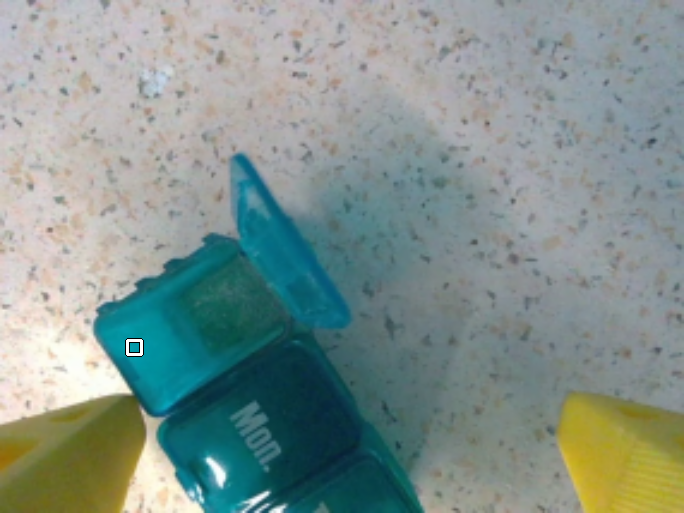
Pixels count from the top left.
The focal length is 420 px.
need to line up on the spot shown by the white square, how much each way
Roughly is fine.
left 46 mm, up 17 mm
